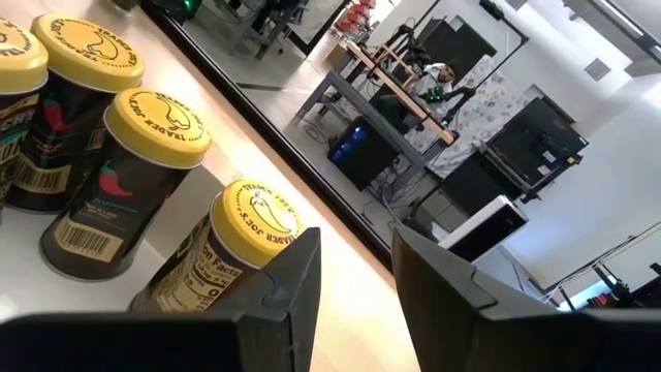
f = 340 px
- Exercise: find the lateral displacement from the fingertips to the jar at column 157, row 144. Give it in inches.
- Left: 3.6 inches.
- on the wrist cam picture how far up or down is the jar at column 157, row 144 from where the fingers aim
Give it in inches.
- Up: 0.8 inches.
- Tell me whether the jaws would still fall short of the jar at column 157, row 144 once pushed 1.1 inches along their axis. Reply YES or NO.
- YES.
